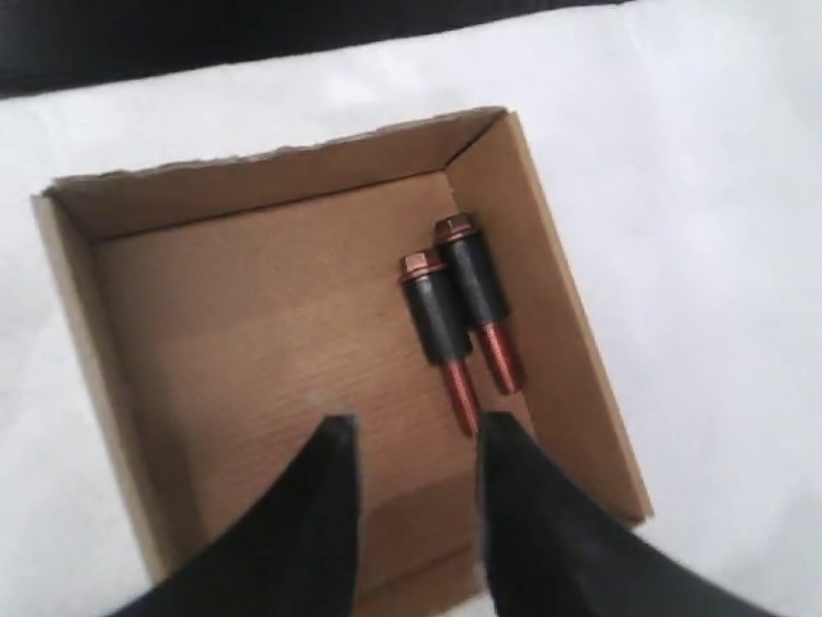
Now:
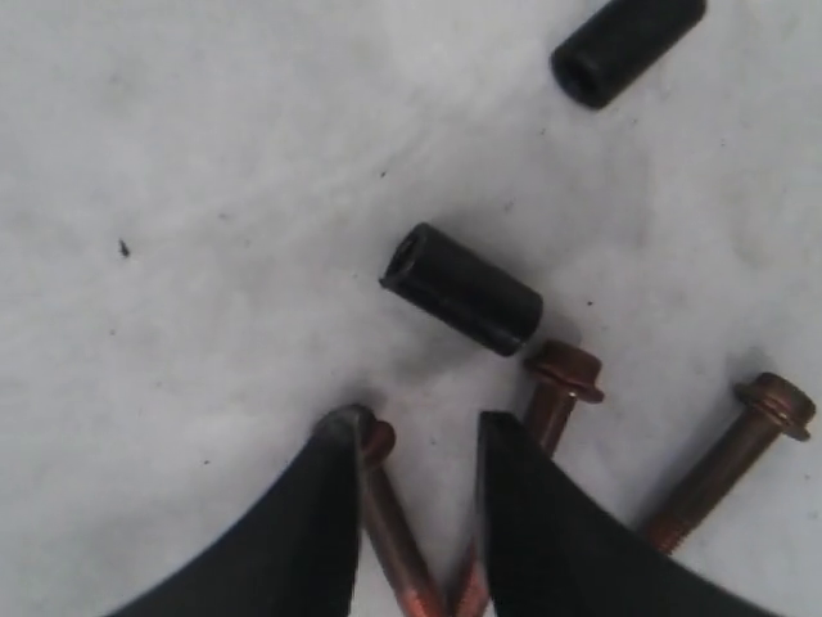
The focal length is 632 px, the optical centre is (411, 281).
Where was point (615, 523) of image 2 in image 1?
on the gripper
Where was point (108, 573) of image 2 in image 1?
out of view
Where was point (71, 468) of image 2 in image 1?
out of view
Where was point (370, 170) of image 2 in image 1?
out of view
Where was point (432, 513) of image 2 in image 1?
out of view
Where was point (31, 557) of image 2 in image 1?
out of view
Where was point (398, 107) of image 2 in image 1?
out of view
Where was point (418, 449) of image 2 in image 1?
out of view
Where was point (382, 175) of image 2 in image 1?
out of view
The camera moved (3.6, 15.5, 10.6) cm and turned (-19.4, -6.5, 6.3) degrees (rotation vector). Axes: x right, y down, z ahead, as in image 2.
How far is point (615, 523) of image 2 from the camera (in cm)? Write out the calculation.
Match in image 1: it moves with the camera, so can't triangulate
Estimated depth ≈ 7.9 cm
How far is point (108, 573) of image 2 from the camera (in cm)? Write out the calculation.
Match in image 1: out of view, so can't triangulate
Estimated depth ≈ 15.7 cm
